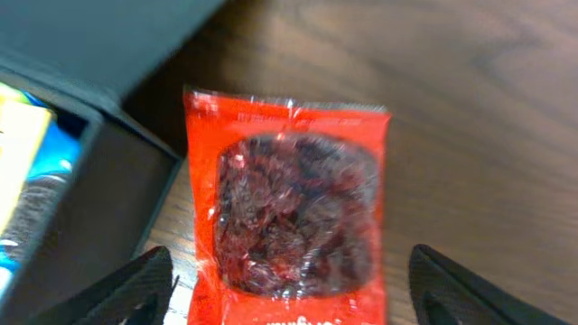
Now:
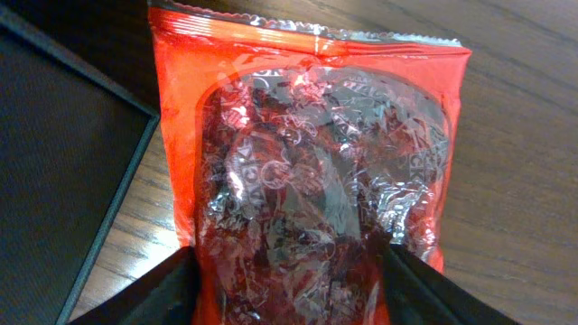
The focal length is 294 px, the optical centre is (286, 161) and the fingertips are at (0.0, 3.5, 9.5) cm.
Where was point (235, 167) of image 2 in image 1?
[236, 194]
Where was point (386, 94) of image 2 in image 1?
[334, 146]
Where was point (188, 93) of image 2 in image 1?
[209, 148]
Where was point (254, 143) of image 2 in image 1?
[248, 178]
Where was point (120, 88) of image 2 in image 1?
[166, 145]
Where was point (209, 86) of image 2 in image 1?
[223, 144]
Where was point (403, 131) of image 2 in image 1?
[346, 170]
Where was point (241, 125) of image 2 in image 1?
[241, 167]
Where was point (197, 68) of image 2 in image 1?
[215, 133]
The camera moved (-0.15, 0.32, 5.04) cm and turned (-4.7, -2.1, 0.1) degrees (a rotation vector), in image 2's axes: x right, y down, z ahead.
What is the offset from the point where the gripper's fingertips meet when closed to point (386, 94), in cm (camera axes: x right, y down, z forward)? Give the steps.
In image 1: (334, 146)
Lens distortion: small
Without the rotation = (334, 146) rotated by (4.7, 2.1, -0.1) degrees = (346, 121)
Disparity in x = 346 - 386 = -40 px
Pixels from centre = 346 - 286 = 60 px
Depth = (focal length * move right - pixels from centre * move ahead) / disparity = (294 * (-0.15) - 60 * 5.04) / (-40) = (-44.1 - 302.4) / (-40) = -346.5 / (-40) = 8.7 cm
Right of the camera = (x - centre x) * depth / focal length = (386 - 286) * 8.7 / 294 = 3.0 cm
Down from the camera = (y - centre y) * depth / focal length = (94 - 161) * 8.7 / 294 = -2.0 cm
Offset = (right, down, depth) - fingertips = (3.0, -2.0, 8.7) - (0.0, 3.5, 9.5) = (3.0, -5.5, -0.8) cm
If I closed now, would that point be between the fingertips? no
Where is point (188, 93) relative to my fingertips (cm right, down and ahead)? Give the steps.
In image 1: (209, 148)
Lens distortion: small
Without the rotation = (209, 148) rotated by (4.7, 2.1, -0.1) degrees = (220, 124)
Disparity in x = 220 - 188 = 32 px
Pixels from centre = 220 - 286 = -66 px
Depth = (focal length * move right - pixels from centre * move ahead) / disparity = (294 * (-0.15) - (-66) * 5.04) / 32 = (-44.1 - (-332.64)) / 32 = 288.54 / 32 = 9.0 cm
Right of the camera = (x - centre x) * depth / focal length = (188 - 286) * 9.0 / 294 = -3.0 cm
Down from the camera = (y - centre y) * depth / focal length = (93 - 161) * 9.0 / 294 = -2.1 cm
Offset = (right, down, depth) - fingertips = (-3.0, -2.1, 9.0) - (0.0, 3.5, 9.5) = (-3.0, -5.6, -0.5) cm
If I closed now, would that point be between the fingertips? no
